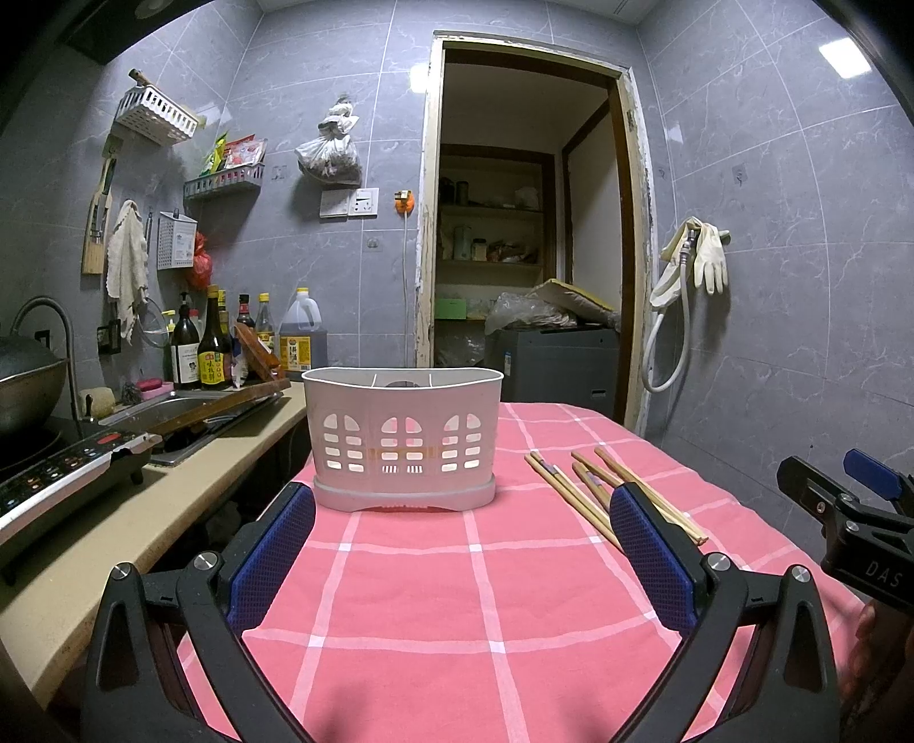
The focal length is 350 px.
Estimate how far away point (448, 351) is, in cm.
226.5
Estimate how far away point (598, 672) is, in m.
0.137
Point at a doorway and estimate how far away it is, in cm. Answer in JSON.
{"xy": [537, 166], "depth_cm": 206.5}
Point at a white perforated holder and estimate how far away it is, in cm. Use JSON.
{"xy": [395, 437], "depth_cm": 30.0}
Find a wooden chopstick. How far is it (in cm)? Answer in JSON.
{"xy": [544, 473], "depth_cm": 39.5}
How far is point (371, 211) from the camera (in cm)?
88.2
